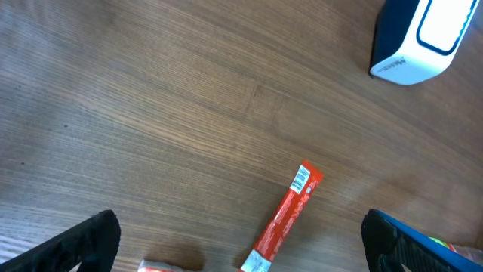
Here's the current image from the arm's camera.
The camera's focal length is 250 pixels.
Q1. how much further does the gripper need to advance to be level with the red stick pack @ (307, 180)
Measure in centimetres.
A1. 18.3 centimetres

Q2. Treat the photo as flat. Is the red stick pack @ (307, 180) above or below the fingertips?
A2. Above

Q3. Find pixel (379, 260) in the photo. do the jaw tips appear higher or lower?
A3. Higher

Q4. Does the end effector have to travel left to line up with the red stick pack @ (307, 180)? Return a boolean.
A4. False

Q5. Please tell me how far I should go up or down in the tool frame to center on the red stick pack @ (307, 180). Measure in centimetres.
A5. Down by 11.3 centimetres

